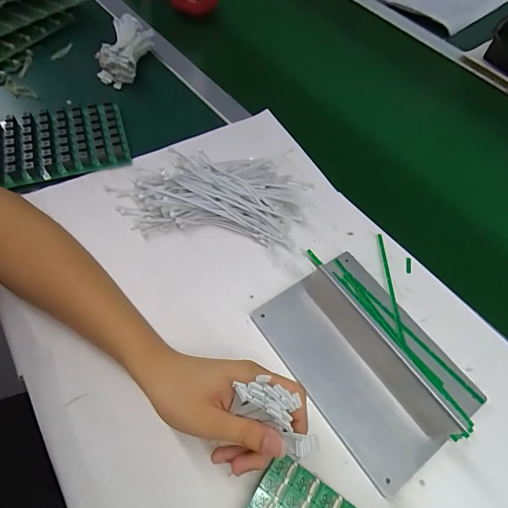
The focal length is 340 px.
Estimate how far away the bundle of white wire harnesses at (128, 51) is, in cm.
50.9
